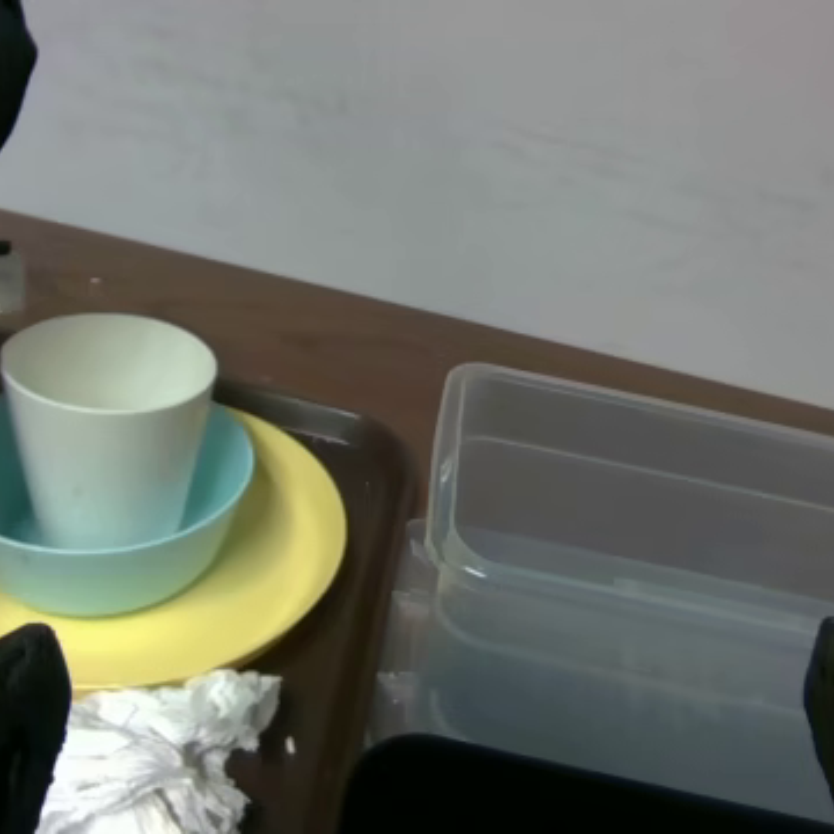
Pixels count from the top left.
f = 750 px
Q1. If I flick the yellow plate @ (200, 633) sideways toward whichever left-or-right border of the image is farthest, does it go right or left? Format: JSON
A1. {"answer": "right"}

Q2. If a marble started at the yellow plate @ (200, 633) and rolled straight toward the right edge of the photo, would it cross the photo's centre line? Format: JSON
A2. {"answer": "yes"}

